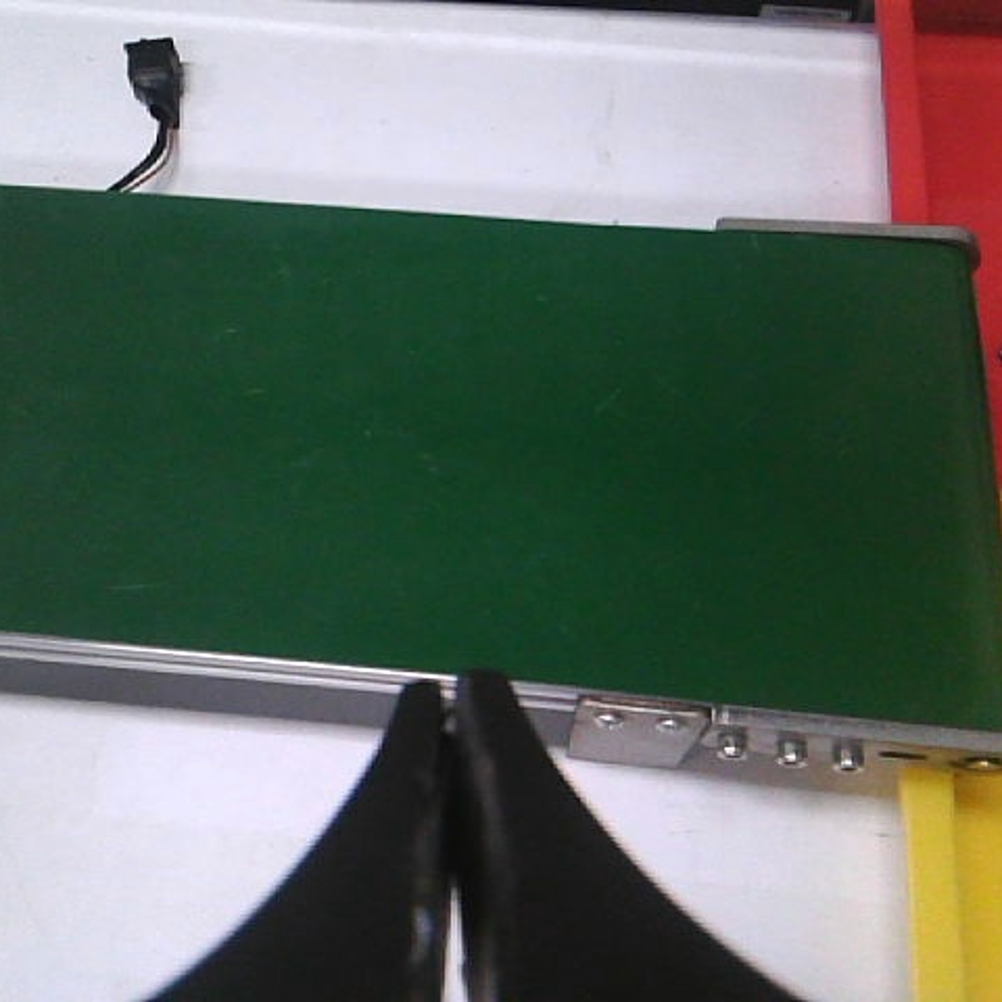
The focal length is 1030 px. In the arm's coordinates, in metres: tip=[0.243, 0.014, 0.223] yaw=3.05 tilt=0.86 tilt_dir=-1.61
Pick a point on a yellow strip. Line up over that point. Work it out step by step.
Yellow strip: at (923, 788)
Spot straight below the gripper: (512, 902)
Offset right in the image ≈ 0.114 m
Offset up in the image ≈ 0.033 m
Image right, in the arm's axes = (cos(yaw), sin(yaw)) = (cos(3.05), sin(3.05)) = (-0.996, 0.091)
Image up, in the arm's axes = (-sin(yaw), cos(yaw)) = (-0.091, -0.996)
Move = offset right * image right + offset up * image up = 0.114 * (-0.996, 0.091) + 0.033 * (-0.091, -0.996) = (-0.117, -0.022) m
Goal = tip + move = (0.243, 0.014) + (-0.117, -0.022) = (0.126, -0.008) m
Length of the move = sqrt((-0.117)^2 + (-0.022)^2) = 0.119 m
Already lined up (within 0.02 m)? 0.119 >= 0.02, so no
